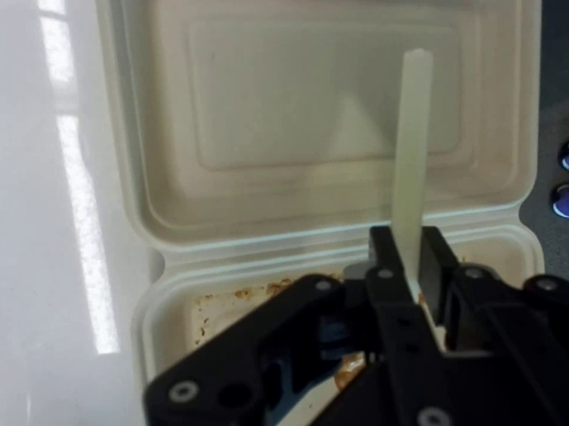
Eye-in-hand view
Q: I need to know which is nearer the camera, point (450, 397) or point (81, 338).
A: point (450, 397)
